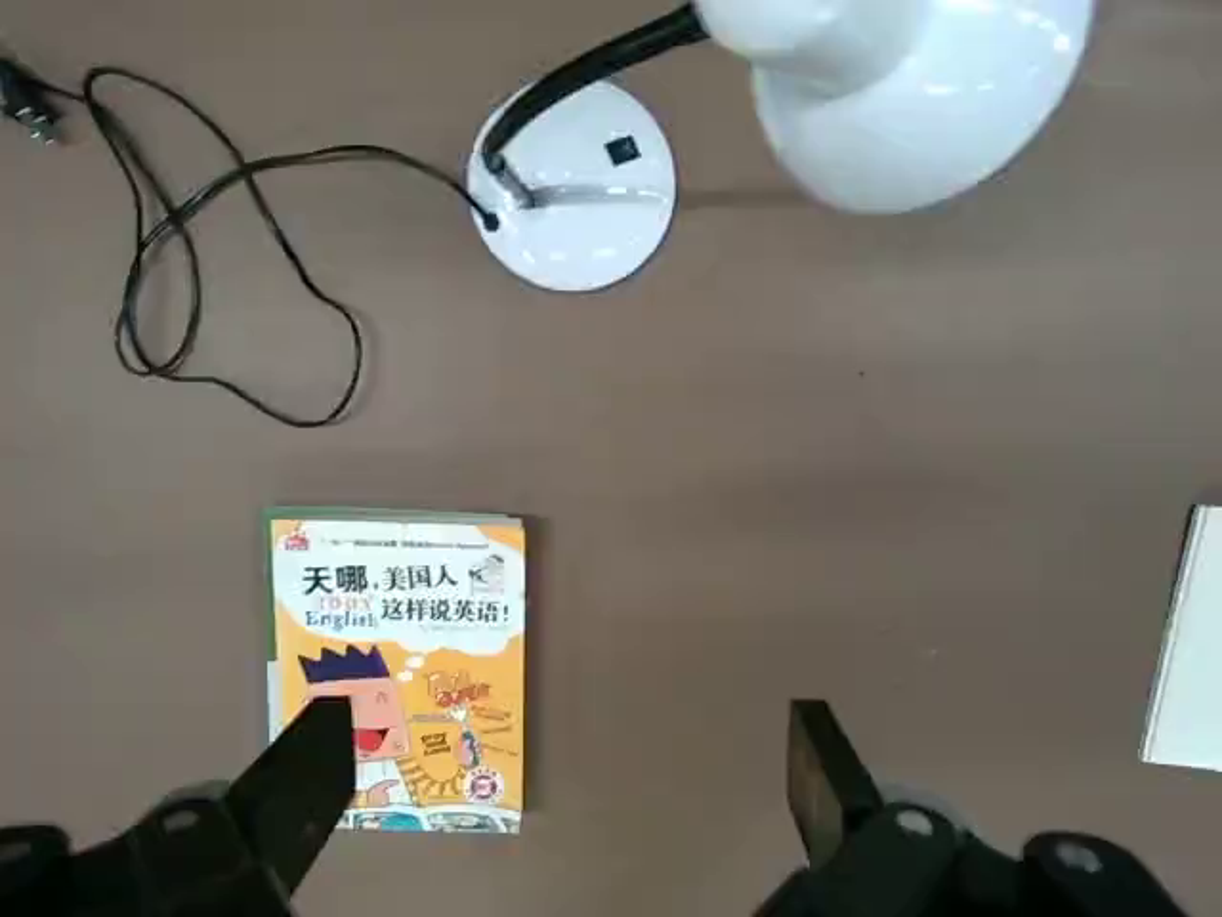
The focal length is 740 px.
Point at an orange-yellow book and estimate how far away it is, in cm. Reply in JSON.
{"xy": [396, 606], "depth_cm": 52.1}
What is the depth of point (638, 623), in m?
0.557
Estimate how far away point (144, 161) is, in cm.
49.7
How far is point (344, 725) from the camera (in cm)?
13.7
